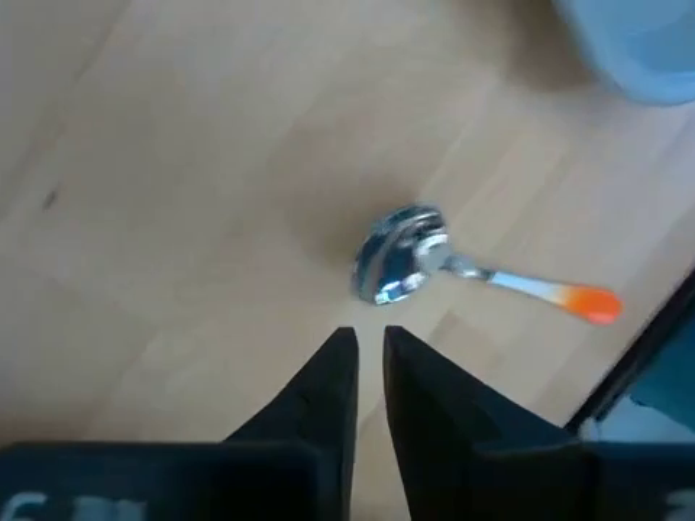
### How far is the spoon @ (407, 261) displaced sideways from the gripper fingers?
19 millimeters to the right

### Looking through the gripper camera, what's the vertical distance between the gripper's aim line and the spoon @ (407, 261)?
4 millimeters up

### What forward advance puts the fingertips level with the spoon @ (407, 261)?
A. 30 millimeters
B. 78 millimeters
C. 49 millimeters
C. 49 millimeters

